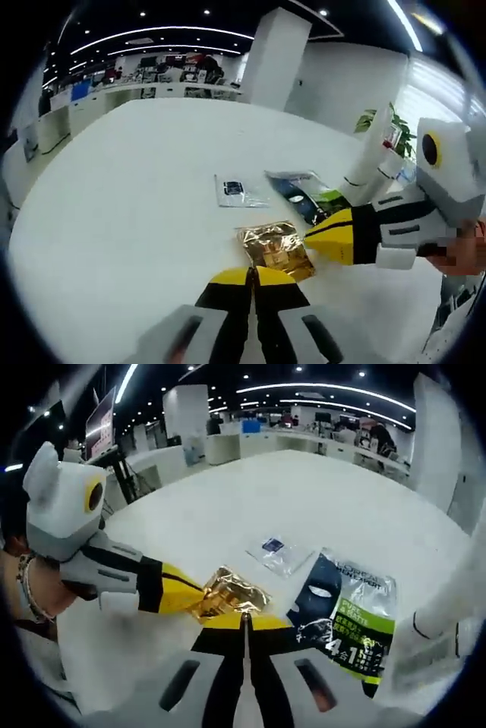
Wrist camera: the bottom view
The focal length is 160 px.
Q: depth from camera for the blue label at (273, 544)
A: 21.3 cm
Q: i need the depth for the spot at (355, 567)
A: 16.9 cm
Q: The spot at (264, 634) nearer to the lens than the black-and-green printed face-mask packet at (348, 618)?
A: yes
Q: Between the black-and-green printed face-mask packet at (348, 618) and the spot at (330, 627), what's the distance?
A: 2.3 cm
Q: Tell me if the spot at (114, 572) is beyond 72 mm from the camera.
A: yes
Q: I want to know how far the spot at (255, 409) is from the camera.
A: 404.1 cm
